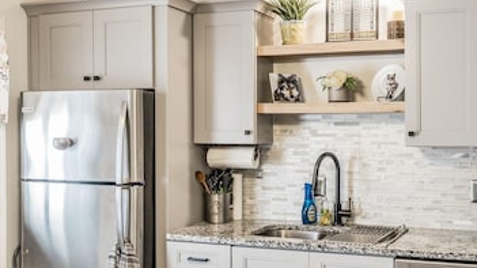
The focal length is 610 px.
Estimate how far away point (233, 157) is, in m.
3.62
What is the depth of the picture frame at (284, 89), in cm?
356.4
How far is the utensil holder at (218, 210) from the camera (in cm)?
359.0
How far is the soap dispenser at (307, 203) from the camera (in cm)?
352.7
